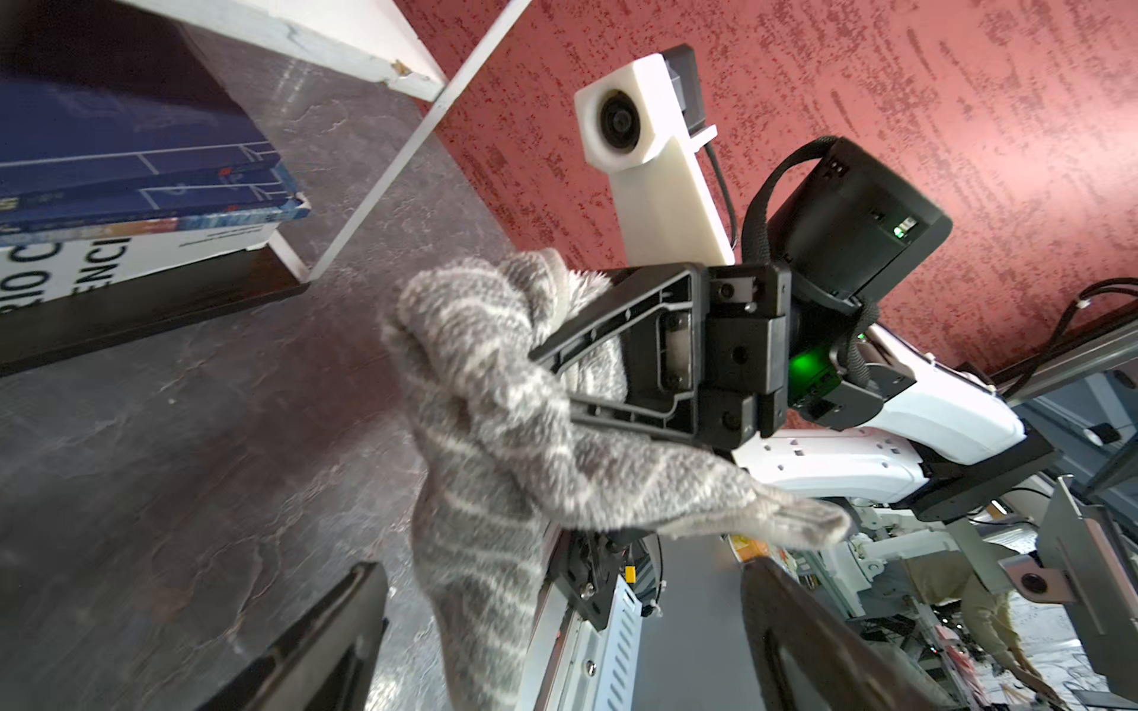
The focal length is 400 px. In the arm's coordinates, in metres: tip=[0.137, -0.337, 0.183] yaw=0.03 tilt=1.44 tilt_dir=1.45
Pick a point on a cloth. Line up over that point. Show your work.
Cloth: at (493, 431)
Going straight down, the gripper lands: below the picture
Gap right in the picture ≈ -0.030 m
Gap up in the picture ≈ 0.022 m
Picture right, in the arm's axes = (cos(yaw), sin(yaw)) = (cos(0.03), sin(0.03)) = (1.000, 0.030)
Picture up, in the arm's axes = (-sin(yaw), cos(yaw)) = (-0.030, 1.000)
Move = gap right × picture right + gap up × picture up = -0.030 × (1.000, 0.030) + 0.022 × (-0.030, 1.000) = (-0.031, 0.021) m
Goal = tip + move = (0.137, -0.337) + (-0.031, 0.021) = (0.106, -0.316) m
Distance to move = √((-0.031)² + 0.021²) = 0.037 m
Lined up before the move (within 0.02 m)? 0.037 ≥ 0.02, so no
